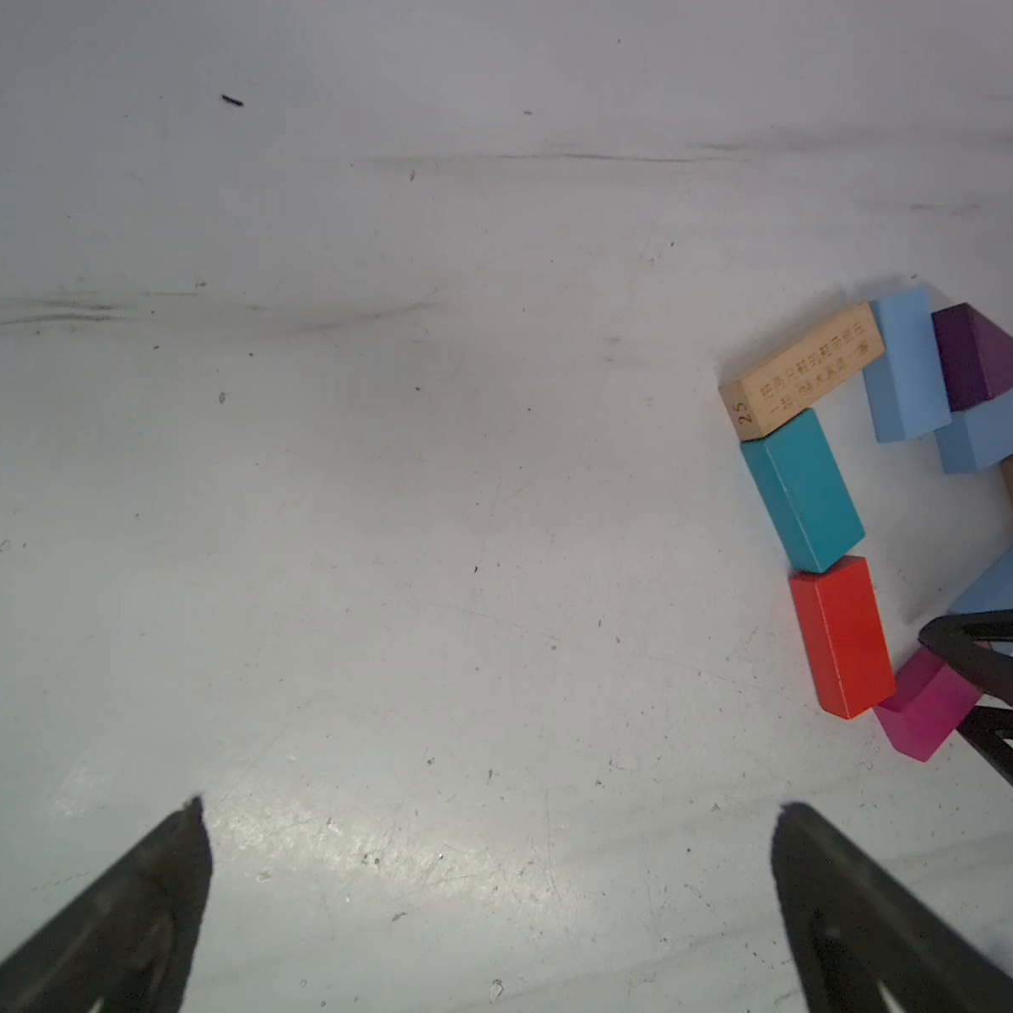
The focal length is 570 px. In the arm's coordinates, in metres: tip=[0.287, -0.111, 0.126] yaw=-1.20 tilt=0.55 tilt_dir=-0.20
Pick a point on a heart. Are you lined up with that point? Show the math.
Heart: pixel (800, 490)
Where the gripper would land: (365, 654)
Offset right in the picture ~ 0.175 m
Offset up in the picture ~ 0.052 m
Picture right, in the arm's axes = (cos(yaw), sin(yaw)) = (cos(-1.20), sin(-1.20)) = (0.362, -0.932)
Picture up, in the arm's axes = (-sin(yaw), cos(yaw)) = (0.932, 0.362)
Move = offset right * picture right + offset up * picture up = 0.175 * (0.362, -0.932) + 0.052 * (0.932, 0.362) = (0.112, -0.144) m
Goal = tip + move = (0.287, -0.111) + (0.112, -0.144) = (0.399, -0.255) m
Distance to move = sqrt(0.112**2 + (-0.144)**2) = 0.182 m
Lined up (within 0.02 m)? 0.182 >= 0.02, so no
